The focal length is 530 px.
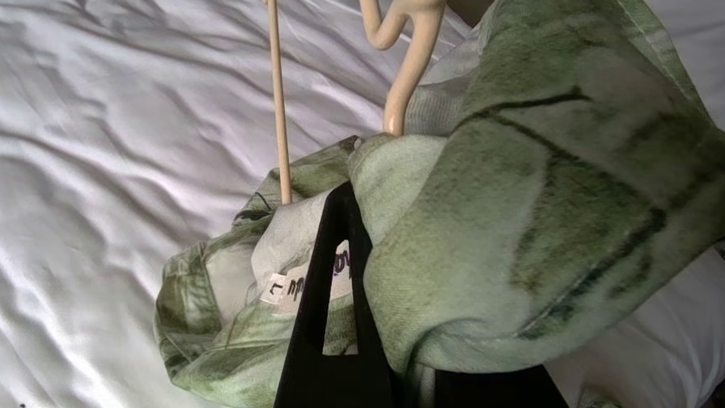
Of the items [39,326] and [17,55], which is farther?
[17,55]

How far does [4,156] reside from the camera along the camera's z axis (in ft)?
1.270

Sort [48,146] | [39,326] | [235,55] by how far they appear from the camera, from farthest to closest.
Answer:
1. [235,55]
2. [48,146]
3. [39,326]

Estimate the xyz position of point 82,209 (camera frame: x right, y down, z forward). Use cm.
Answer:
(-21.4, 0.4, 38.6)

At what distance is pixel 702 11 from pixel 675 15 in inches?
1.59

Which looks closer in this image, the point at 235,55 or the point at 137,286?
the point at 137,286

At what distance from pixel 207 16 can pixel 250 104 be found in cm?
11.8

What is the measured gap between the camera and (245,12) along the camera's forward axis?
21.12 inches

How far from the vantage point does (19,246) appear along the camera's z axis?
0.359 m

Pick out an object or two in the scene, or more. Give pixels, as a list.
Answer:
- hanger (417, 10)

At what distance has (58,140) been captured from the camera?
406 millimetres

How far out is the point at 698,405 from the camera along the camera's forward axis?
0.491m

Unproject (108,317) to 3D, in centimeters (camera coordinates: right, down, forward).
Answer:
(-17.8, 7.9, 35.3)

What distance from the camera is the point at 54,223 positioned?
375 millimetres

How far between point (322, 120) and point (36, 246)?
0.845 feet

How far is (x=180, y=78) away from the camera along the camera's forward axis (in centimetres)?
46.6

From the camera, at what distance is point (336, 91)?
51.3 centimetres

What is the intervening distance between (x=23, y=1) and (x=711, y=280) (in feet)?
2.330
